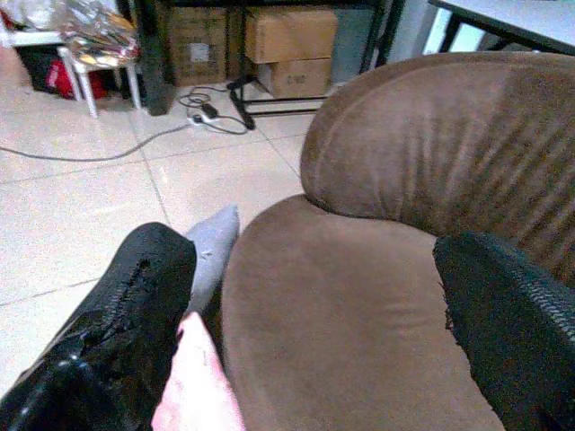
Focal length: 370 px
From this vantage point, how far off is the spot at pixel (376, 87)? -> 66 cm or so.
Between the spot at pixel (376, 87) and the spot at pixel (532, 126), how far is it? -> approx 27 cm
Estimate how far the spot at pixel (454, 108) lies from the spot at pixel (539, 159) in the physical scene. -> Looks like 17 cm.
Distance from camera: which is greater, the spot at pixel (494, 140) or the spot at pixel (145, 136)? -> The more distant is the spot at pixel (145, 136).
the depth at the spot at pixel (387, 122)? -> 67 cm or so.
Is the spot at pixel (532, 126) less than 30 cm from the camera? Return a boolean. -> False
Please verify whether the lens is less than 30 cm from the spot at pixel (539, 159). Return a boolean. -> False
